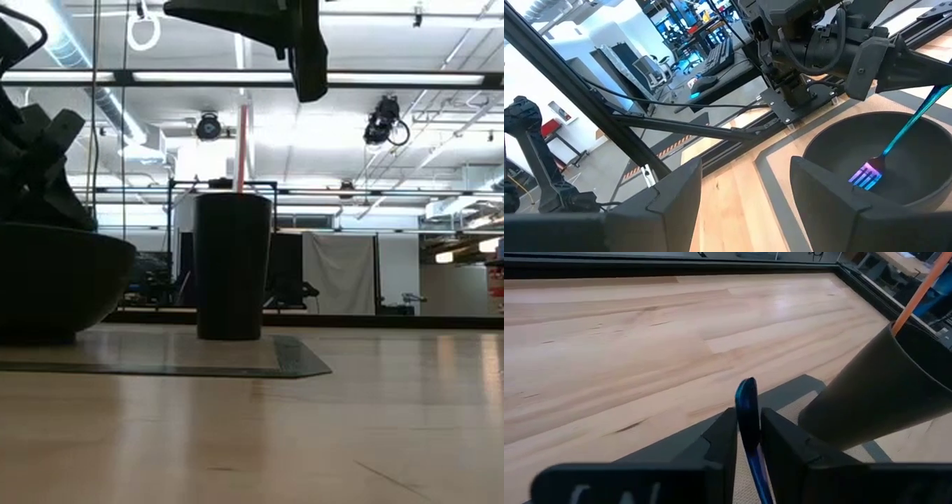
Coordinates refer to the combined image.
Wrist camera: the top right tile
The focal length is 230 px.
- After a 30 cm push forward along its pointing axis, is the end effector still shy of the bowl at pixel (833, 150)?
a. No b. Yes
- a
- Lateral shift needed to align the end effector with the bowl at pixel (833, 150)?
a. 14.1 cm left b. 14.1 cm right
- b
